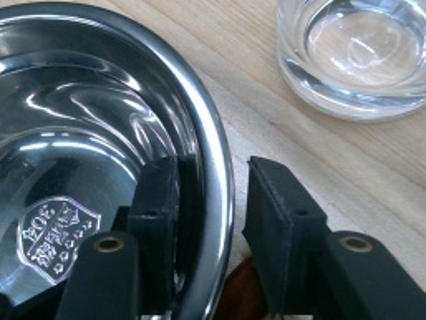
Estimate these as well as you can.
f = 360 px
**What's the range from the camera to the surface at (395,186)?
[A] 12.5 cm
[B] 7.2 cm**
[A] 12.5 cm

**Of the surface at (329,88) and the surface at (156,120), is the latter farther from the camera?
[A] No
[B] Yes**
[A] No

**Does the surface at (65,61) fall at a range of less than 20 cm from the camera?
[A] No
[B] Yes**
[B] Yes

**Does the surface at (131,312) or the surface at (75,143) sit farther from the camera?
[A] the surface at (131,312)
[B] the surface at (75,143)**
[B] the surface at (75,143)

